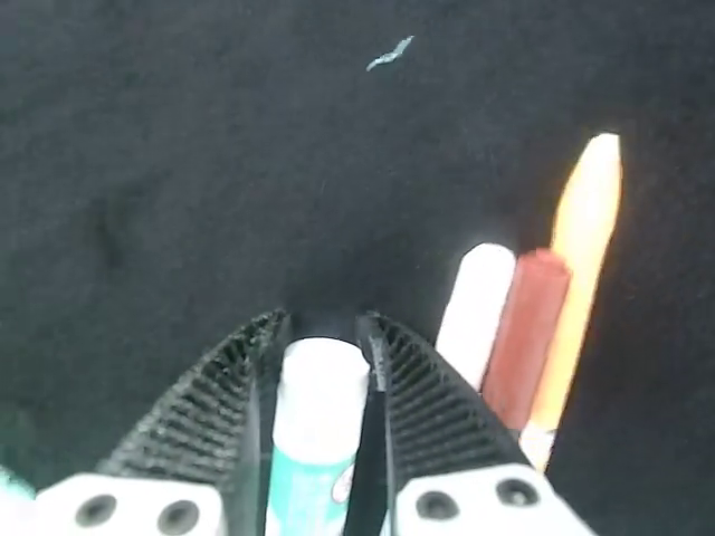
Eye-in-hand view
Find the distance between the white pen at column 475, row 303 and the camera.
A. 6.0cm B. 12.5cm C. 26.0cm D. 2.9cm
B.
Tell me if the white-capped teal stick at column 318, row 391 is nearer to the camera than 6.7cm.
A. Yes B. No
B.
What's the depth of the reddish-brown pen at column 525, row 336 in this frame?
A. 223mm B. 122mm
B.
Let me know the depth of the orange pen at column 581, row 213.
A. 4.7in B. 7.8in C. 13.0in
A.
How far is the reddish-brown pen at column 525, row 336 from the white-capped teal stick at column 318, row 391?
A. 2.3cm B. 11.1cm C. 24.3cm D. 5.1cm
D.
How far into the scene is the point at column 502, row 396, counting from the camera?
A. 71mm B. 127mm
B.
